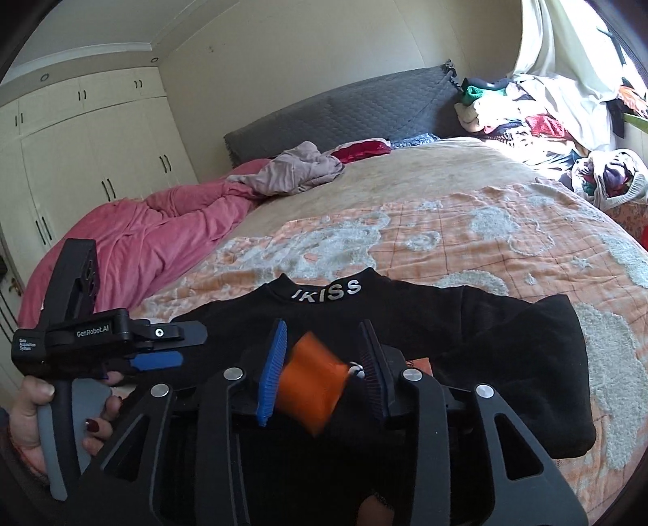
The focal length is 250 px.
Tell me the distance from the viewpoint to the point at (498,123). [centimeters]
100.1
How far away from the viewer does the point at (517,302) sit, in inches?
7.6
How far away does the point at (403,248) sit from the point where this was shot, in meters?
0.379
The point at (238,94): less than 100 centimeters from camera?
no
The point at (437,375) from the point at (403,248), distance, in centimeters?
24.5
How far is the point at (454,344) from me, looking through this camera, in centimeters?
18.1
